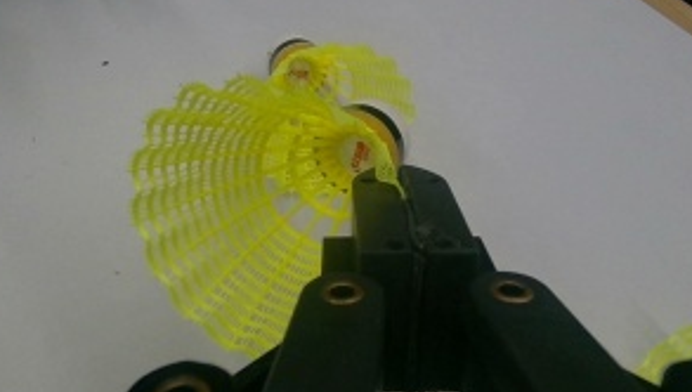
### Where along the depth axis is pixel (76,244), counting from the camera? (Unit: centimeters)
17.9 centimeters.

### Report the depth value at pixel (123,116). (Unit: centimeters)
22.0 centimeters.

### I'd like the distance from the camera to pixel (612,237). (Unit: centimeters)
22.7 centimeters.

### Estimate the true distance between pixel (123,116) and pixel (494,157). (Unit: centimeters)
17.0 centimeters.

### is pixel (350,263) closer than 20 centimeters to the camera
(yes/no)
Yes.

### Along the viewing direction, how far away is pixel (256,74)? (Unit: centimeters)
25.4 centimeters.

